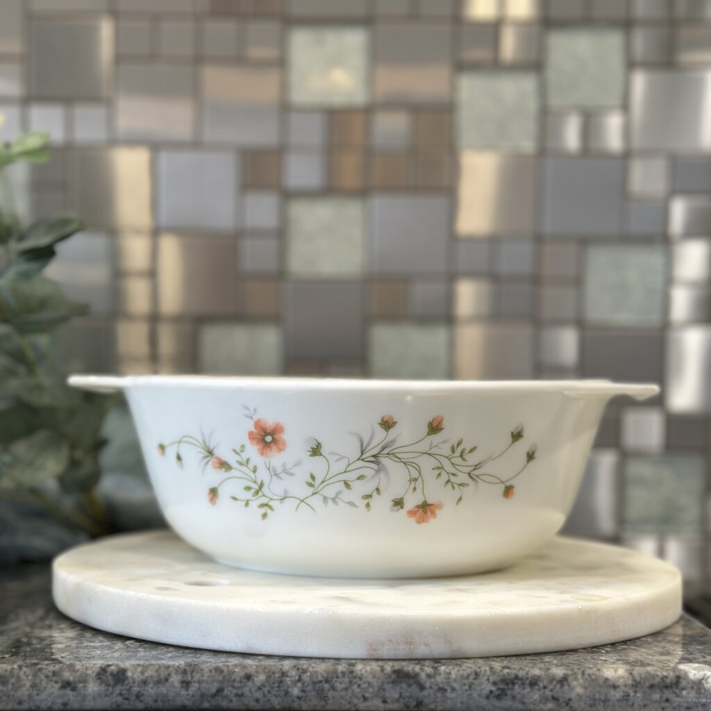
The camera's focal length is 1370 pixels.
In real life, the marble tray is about 0.263 meters long.
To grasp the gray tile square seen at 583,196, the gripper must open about 0.050 meters.
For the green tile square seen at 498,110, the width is 0.049 meters.
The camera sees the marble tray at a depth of 0.556 meters.
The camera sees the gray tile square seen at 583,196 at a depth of 0.815 meters.
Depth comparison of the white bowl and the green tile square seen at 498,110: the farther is the green tile square.
